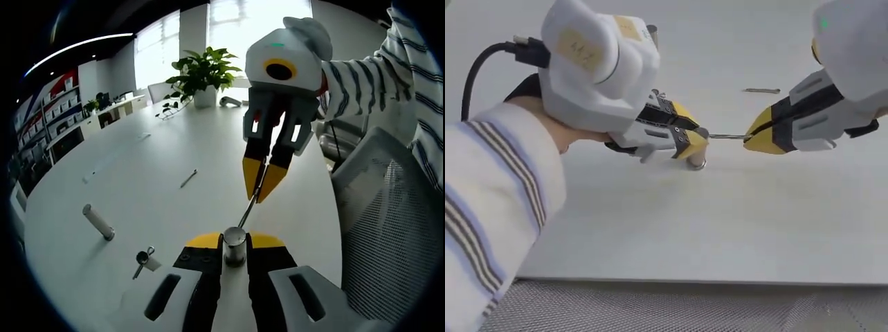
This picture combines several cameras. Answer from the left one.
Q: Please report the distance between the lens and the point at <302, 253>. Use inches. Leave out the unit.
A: 6.0
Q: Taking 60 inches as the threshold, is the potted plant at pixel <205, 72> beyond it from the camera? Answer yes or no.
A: No
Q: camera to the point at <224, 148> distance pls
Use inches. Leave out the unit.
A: 14.7
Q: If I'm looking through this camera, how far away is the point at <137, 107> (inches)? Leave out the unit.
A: 96.5
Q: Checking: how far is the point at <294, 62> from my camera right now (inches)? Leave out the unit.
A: 3.5
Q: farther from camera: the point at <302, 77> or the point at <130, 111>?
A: point at <130, 111>
